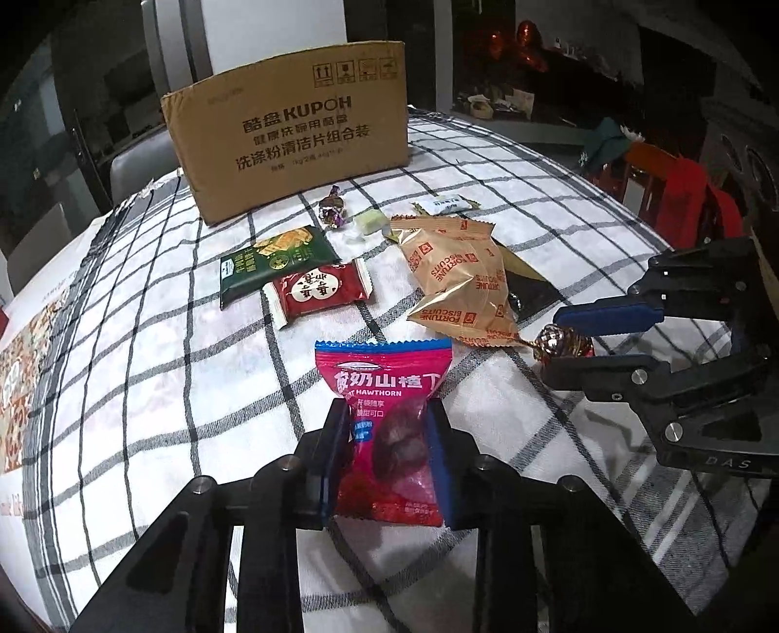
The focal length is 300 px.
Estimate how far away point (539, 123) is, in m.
1.86
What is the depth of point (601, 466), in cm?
10.7
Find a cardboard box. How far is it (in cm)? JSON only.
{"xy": [274, 128], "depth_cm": 21.3}
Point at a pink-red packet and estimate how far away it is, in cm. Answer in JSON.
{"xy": [388, 383], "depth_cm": 11.0}
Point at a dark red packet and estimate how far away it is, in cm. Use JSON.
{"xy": [293, 295], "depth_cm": 16.3}
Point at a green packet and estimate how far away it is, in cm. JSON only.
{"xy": [304, 249], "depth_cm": 20.1}
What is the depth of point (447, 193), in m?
0.26
